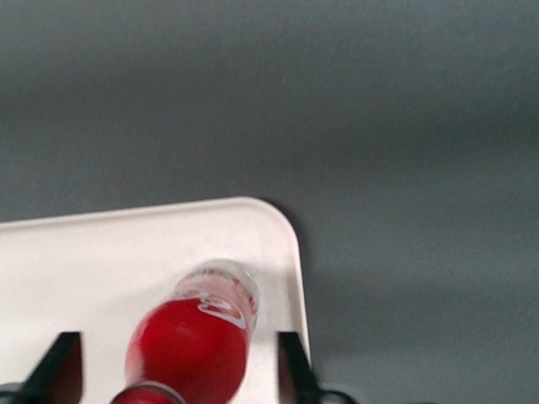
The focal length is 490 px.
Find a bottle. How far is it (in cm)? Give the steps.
Pixel: (190, 346)
Edges: (126, 358), (230, 399)
Apparent size = √((230 − 126)² + (399 − 358)²) = 112 px
True size ≈ 4.2 cm
Distance from the camera = focal length × true size ÷ apparent size = 490 × 4.2 ÷ 112 = 18.4 cm
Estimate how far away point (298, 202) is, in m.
0.30
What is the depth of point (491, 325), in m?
0.29
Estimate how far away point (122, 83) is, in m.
0.31
